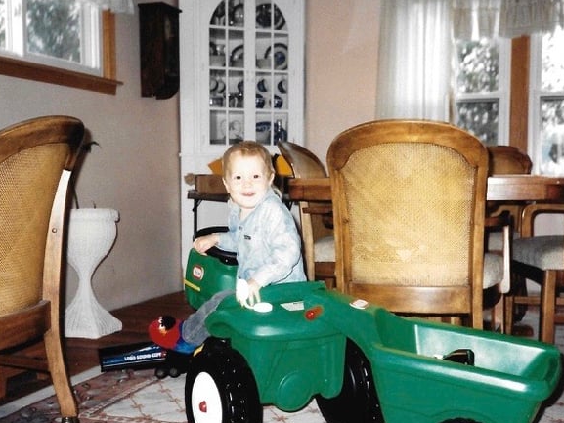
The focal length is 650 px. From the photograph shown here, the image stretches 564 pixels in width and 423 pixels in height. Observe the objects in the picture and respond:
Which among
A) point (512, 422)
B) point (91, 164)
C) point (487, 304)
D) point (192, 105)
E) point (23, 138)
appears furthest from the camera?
point (192, 105)

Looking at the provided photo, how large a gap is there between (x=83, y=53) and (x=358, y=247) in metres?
2.68

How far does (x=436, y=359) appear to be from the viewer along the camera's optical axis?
1384 millimetres

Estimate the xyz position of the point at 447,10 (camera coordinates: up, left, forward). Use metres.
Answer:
(1.50, -1.23, 4.84)

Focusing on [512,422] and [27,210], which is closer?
[512,422]

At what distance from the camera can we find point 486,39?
197 inches

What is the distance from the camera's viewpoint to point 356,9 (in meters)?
5.25

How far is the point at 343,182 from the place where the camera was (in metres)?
1.97

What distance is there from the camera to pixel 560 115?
16.0ft

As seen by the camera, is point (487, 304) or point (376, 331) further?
point (487, 304)

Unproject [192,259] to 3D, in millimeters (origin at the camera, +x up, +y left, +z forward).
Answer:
(-162, 304, 2195)

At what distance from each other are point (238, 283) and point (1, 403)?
1128 mm

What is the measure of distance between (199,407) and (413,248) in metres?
0.78

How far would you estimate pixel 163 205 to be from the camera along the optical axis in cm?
485

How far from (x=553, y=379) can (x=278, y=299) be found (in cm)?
70

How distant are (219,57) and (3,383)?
3.23 metres

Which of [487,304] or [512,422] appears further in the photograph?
[487,304]

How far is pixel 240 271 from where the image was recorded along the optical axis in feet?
6.47

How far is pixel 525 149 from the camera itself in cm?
487

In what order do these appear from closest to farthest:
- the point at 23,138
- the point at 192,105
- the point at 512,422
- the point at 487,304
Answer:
1. the point at 512,422
2. the point at 23,138
3. the point at 487,304
4. the point at 192,105

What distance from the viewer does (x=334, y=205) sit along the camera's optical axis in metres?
1.99

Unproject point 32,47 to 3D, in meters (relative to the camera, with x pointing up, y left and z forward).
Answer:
(0.88, 1.34, 3.54)

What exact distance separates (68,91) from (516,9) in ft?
10.4
